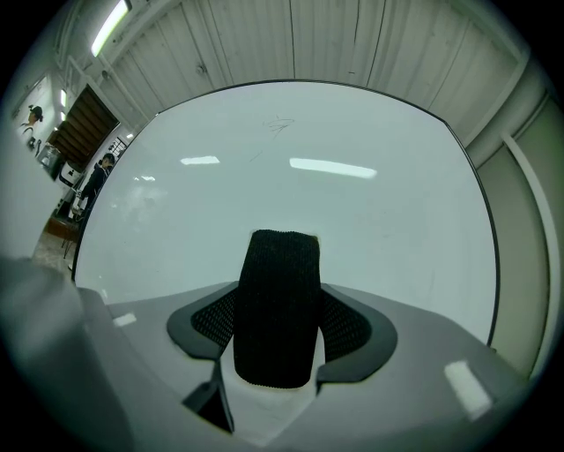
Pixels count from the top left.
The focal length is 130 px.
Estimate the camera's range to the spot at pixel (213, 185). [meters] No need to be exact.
0.15 meters
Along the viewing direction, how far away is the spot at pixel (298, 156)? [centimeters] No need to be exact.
15 centimeters
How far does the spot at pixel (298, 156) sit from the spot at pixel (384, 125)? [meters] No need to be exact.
0.16 meters
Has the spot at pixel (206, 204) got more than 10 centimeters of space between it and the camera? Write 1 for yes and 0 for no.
1
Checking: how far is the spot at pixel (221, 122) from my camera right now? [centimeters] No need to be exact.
19 centimeters
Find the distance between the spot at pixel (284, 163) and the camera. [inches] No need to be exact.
6 inches
